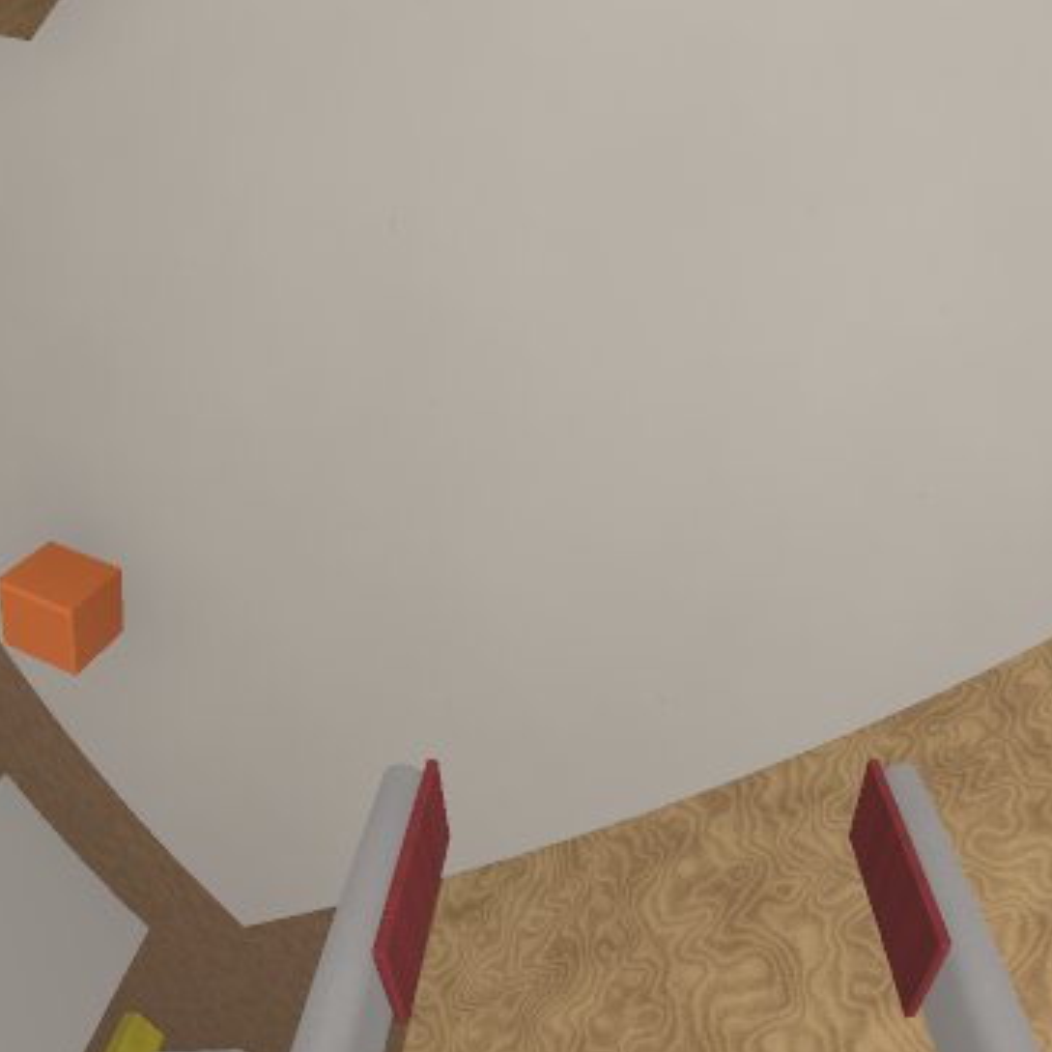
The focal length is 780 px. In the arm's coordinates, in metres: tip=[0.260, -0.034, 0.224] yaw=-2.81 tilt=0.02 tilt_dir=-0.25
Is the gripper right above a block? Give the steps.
Block: pixel (62, 607)
Where the gripper would land: (641, 497)
Offset right in the image ≈ -0.183 m
Offset up in the image ≈ -0.026 m
Image right, in the arm's axes = (cos(yaw), sin(yaw)) = (cos(-2.81), sin(-2.81)) = (-0.946, -0.326)
Image up, in the arm's axes = (-sin(yaw), cos(yaw)) = (0.326, -0.946)
Move = offset right · image right + offset up · image up = -0.183 · (-0.946, -0.326) + (-0.026) · (0.326, -0.946) = (0.165, 0.084) m
Target = tip + move = (0.260, -0.034) + (0.165, 0.084) = (0.425, 0.050) m
Length of the move = √(0.165² + 0.084²) = 0.185 m
Lined up (within 0.02 m)? 0.185 ≥ 0.02, so no
